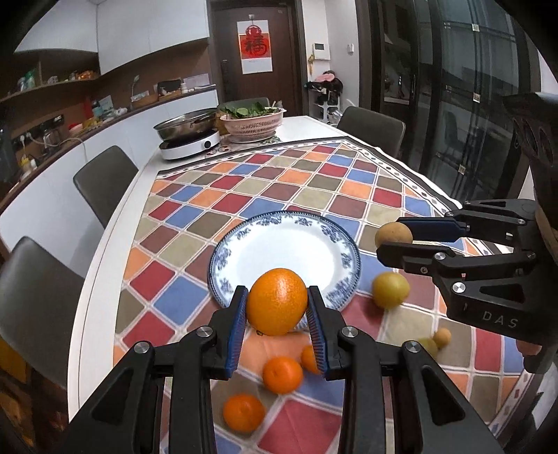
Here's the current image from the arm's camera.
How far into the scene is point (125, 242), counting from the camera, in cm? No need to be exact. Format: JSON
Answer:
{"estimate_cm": 38}
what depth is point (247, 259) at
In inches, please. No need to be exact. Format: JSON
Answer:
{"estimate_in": 13}
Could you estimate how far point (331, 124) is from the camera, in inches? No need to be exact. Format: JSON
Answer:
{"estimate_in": 74}
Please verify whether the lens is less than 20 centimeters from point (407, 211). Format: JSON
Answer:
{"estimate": false}
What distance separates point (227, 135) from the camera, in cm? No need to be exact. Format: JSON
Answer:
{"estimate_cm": 88}
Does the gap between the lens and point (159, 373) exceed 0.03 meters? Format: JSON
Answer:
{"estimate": true}
